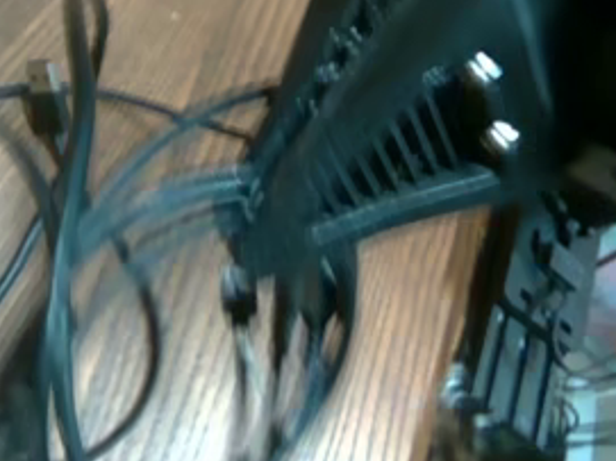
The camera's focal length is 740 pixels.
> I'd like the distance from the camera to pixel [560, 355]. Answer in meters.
Approximately 0.436 meters.
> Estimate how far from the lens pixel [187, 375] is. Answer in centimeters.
32.1 centimeters from the camera.
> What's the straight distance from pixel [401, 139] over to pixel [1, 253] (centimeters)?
Best guess: 19.0 centimeters.
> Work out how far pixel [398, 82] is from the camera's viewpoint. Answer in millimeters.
Looks like 145 millimeters.
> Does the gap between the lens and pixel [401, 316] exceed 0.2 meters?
Yep.
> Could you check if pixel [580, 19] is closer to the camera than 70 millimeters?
Nope.
